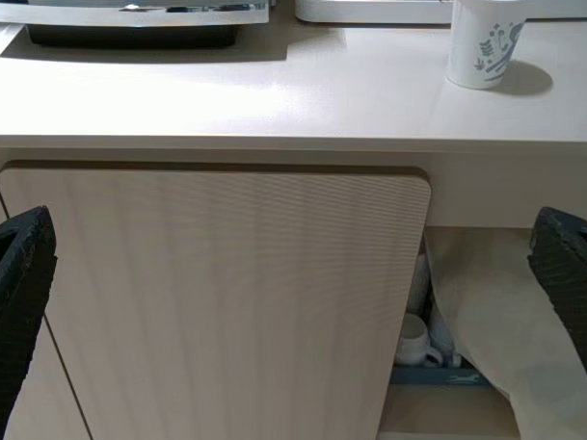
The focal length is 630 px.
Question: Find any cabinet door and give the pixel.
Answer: (223, 342)

